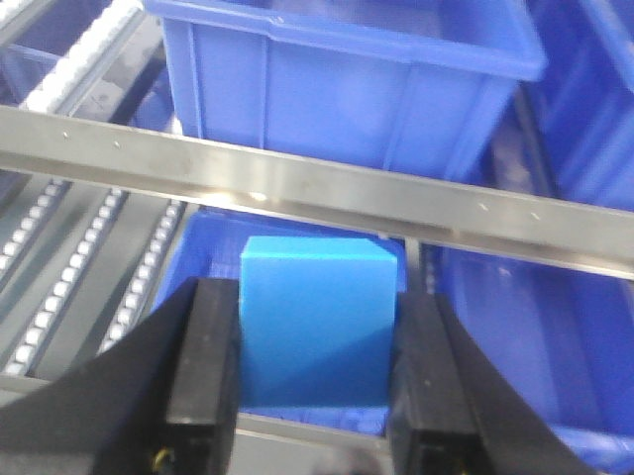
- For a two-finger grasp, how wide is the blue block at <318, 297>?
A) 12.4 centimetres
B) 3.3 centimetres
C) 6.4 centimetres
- B
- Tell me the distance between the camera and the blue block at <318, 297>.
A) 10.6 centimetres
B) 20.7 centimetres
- A
